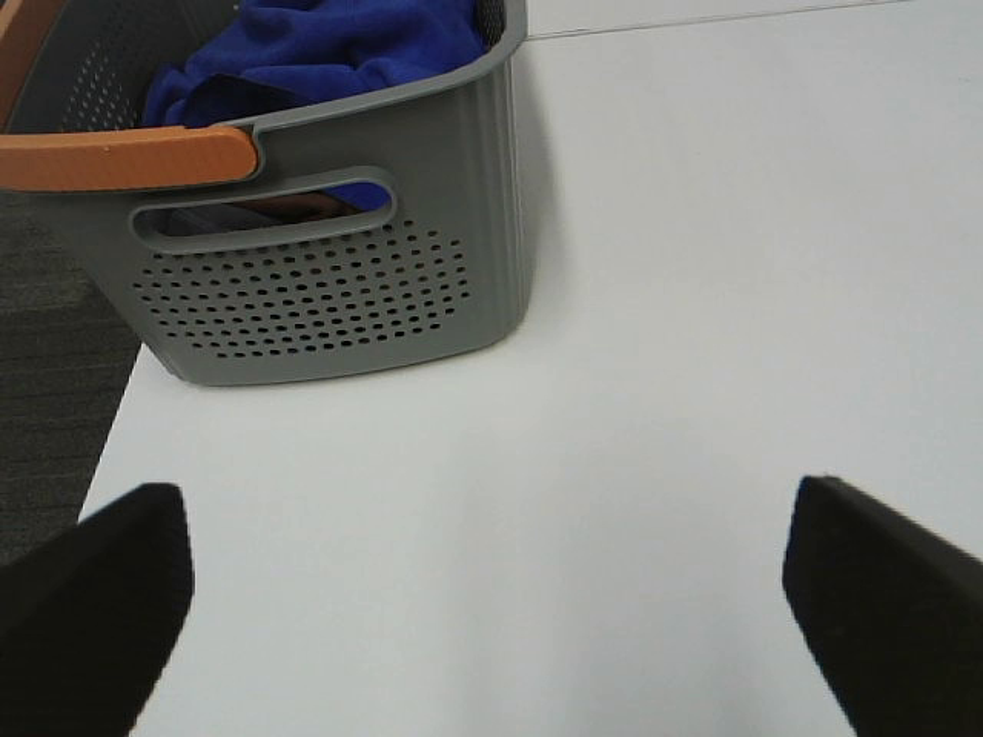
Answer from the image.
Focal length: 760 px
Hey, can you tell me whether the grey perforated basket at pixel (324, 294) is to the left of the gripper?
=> yes
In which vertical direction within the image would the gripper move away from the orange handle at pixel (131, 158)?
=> down
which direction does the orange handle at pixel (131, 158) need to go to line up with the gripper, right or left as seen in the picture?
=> right
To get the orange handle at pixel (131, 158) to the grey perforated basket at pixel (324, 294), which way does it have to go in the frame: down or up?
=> down
